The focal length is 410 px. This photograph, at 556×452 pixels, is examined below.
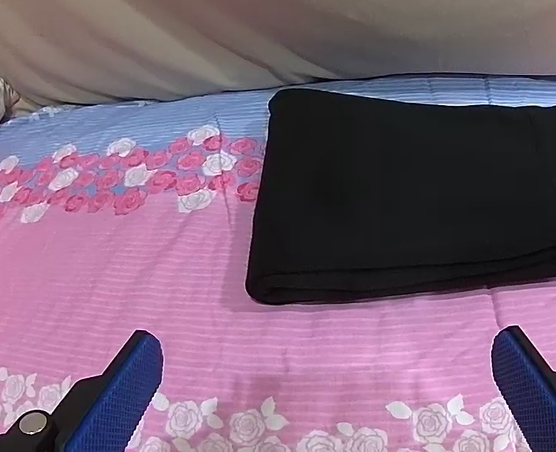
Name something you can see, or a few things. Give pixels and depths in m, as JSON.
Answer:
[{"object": "bedspread", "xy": [298, 372], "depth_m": 0.244}]

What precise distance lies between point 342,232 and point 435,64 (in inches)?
10.67

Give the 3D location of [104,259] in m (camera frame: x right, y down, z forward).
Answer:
(-0.152, 0.029, 0.339)

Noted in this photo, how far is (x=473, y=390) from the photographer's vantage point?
0.21 meters

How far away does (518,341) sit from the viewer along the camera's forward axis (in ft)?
0.30

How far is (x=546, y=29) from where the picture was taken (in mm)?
330

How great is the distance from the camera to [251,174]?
395 mm

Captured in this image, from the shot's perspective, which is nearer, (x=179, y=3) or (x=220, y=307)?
(x=220, y=307)

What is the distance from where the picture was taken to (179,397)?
9.49 inches

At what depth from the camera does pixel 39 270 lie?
13.32 inches

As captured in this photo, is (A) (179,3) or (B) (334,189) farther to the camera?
(A) (179,3)

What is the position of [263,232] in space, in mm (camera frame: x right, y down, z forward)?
(-10, 5, 288)

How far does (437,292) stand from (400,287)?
31mm

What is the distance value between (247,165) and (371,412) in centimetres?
26.5

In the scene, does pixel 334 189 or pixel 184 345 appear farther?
pixel 334 189

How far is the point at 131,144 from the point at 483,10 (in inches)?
16.20

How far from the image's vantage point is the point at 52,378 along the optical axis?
0.26 m

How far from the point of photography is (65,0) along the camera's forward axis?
0.39 meters
